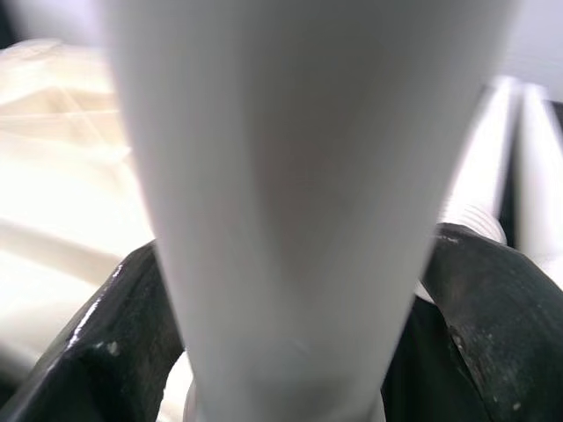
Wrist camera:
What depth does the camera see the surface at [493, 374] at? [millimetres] About 64 mm
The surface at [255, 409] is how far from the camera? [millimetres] About 61 mm
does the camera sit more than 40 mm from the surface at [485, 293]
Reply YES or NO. YES
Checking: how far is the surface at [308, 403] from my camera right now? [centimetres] About 6.1 cm
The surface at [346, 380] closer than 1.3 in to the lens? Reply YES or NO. NO
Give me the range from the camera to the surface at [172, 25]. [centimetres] About 6.6 cm
